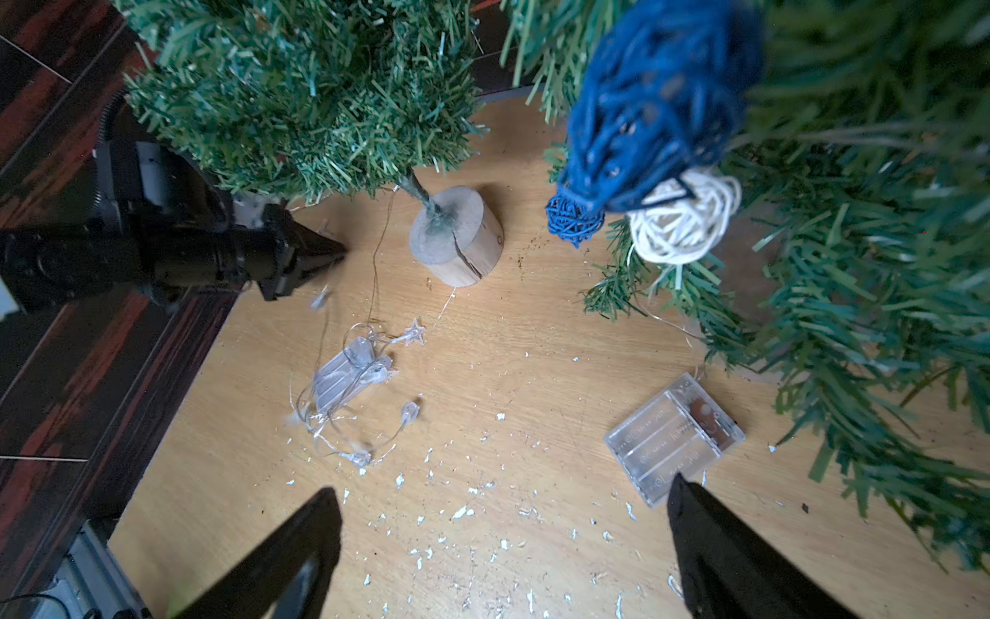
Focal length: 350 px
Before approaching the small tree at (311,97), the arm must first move 108 millimeters left and 99 millimeters up.
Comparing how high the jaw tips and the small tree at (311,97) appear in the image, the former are lower.
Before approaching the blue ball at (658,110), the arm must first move 21 millimeters right and 89 millimeters up.
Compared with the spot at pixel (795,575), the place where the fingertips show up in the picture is higher.
